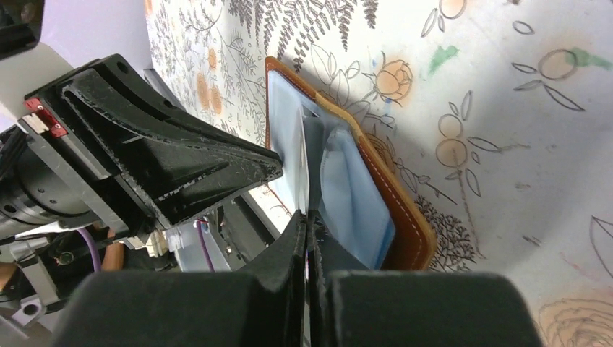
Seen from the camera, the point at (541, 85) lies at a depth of 3.5 in.
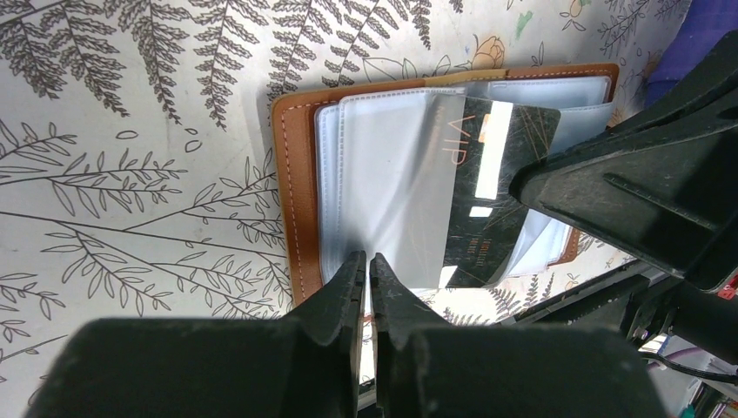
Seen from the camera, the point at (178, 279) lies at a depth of 4.9 in.
